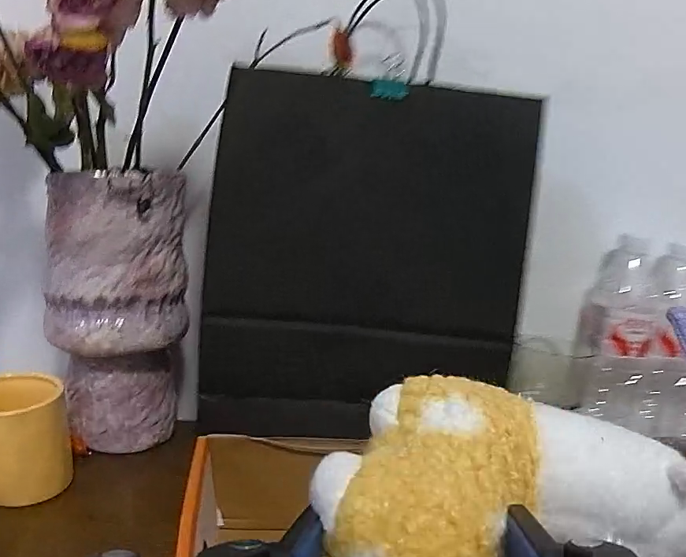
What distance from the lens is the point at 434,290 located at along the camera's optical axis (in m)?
0.46

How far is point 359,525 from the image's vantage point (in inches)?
4.97

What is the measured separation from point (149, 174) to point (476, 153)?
0.835 ft

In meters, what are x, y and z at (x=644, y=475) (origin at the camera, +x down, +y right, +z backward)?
(0.056, 0.087, -0.147)

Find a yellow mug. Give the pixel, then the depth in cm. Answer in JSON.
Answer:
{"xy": [9, 440], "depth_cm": 36.2}

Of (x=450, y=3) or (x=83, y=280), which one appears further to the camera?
(x=450, y=3)

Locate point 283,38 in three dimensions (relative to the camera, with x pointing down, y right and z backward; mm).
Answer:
(-232, -61, -532)

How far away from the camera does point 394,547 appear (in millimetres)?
122

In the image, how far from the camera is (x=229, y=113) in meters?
0.44

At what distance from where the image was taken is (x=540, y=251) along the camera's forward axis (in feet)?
1.87

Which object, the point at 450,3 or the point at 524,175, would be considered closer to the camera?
the point at 524,175

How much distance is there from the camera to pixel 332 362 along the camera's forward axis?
462 millimetres

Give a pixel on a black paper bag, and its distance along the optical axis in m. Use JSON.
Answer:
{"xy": [375, 240], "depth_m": 0.454}

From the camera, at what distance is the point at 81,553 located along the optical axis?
12.94 inches

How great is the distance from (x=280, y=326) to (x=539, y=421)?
31.0 centimetres

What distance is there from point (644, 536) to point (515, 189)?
0.34m

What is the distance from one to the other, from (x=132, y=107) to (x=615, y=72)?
1.584 feet

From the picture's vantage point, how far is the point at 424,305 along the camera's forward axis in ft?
1.50
